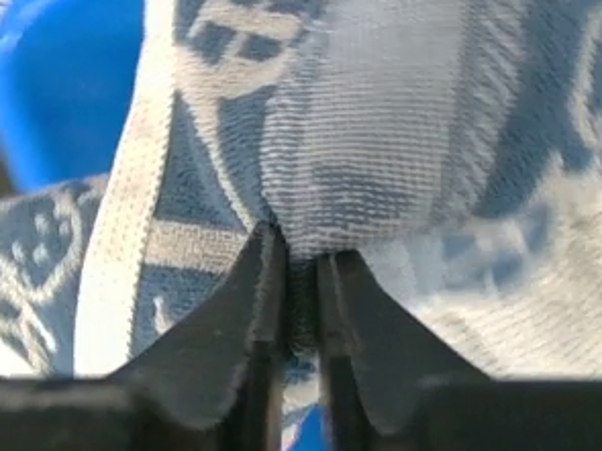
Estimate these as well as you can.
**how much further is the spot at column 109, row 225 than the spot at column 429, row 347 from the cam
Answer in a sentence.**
The depth gap between the spot at column 429, row 347 and the farther spot at column 109, row 225 is 73 mm.

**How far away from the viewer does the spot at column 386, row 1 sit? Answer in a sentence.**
The spot at column 386, row 1 has a depth from the camera of 134 mm.

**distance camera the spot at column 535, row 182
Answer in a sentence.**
The distance from the camera to the spot at column 535, row 182 is 149 mm.

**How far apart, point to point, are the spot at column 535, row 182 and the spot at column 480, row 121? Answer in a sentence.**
A string stretched from the spot at column 535, row 182 to the spot at column 480, row 121 would measure 18 mm.

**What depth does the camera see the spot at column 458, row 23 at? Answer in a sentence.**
The camera depth at the spot at column 458, row 23 is 136 mm.

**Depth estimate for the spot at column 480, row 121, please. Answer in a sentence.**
The distance between the lens and the spot at column 480, row 121 is 141 mm.

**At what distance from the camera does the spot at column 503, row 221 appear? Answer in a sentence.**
The depth of the spot at column 503, row 221 is 155 mm.

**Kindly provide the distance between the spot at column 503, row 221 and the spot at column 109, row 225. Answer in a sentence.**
A string stretched from the spot at column 503, row 221 to the spot at column 109, row 225 would measure 78 mm.

